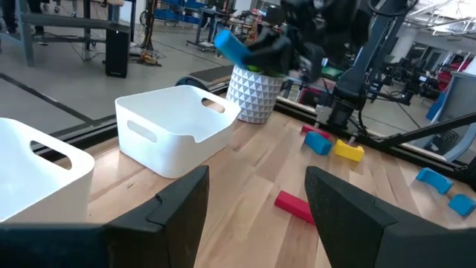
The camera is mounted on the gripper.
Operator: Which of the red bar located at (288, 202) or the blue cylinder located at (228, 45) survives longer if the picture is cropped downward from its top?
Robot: The red bar
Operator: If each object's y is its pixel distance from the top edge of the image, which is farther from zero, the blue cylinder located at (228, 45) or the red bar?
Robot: The red bar
